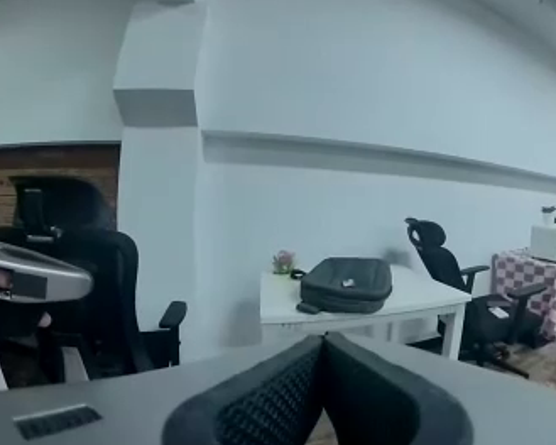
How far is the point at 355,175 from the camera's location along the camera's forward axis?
1.55 meters

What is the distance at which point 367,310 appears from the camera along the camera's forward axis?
74.8cm

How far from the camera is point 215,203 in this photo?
148.0cm

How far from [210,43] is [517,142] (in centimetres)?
245.4

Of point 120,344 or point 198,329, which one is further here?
point 198,329

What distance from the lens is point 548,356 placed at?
113.8 cm

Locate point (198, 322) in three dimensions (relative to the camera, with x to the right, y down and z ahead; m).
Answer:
(-0.434, 0.530, 1.341)

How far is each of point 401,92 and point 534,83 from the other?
177.4 centimetres

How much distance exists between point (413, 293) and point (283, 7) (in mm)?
1742

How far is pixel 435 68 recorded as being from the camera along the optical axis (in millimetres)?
1407

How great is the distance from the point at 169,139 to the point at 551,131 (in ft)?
10.83

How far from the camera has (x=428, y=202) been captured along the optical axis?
1.61 metres

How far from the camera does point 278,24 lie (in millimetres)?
1300

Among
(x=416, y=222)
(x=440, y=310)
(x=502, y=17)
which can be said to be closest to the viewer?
(x=440, y=310)

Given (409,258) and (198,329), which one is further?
(409,258)

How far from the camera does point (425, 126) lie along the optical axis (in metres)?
1.42

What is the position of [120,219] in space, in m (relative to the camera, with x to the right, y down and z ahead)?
(-0.808, -0.010, 1.257)

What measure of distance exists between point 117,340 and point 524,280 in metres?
2.46

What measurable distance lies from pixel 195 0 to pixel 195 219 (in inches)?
45.01

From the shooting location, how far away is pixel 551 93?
1.55m

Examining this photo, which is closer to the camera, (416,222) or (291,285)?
(291,285)

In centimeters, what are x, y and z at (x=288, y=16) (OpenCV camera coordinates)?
(1.3, -125.4, 130.0)

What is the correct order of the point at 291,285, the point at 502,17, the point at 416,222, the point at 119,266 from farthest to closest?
the point at 502,17 > the point at 416,222 > the point at 291,285 > the point at 119,266
